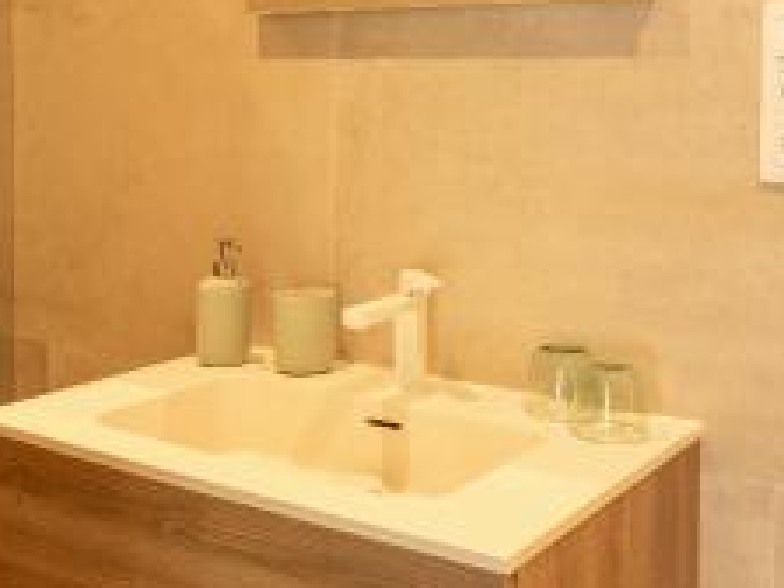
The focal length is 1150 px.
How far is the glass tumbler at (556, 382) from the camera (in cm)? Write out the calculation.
Endpoints: (560, 342), (560, 422)
Physical span ≈ 9.2 cm
Apparent span = 422 - 342 = 80 px
Distance from the camera = focal length × physical span / apparent span = 1150 × 9.2 / 80 = 132.2 cm
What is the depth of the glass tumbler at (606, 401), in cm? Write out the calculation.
Endpoints: (610, 361), (610, 442)
Physical span ≈ 9.1 cm
Apparent span = 442 - 361 = 81 px
Distance from the camera = focal length × physical span / apparent span = 1150 × 9.1 / 81 = 129.2 cm
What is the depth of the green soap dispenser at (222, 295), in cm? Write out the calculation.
Endpoints: (223, 236), (223, 367)
Physical span ≈ 18.2 cm
Apparent span = 367 - 236 = 131 px
Distance from the camera = focal length × physical span / apparent span = 1150 × 18.2 / 131 = 159.8 cm
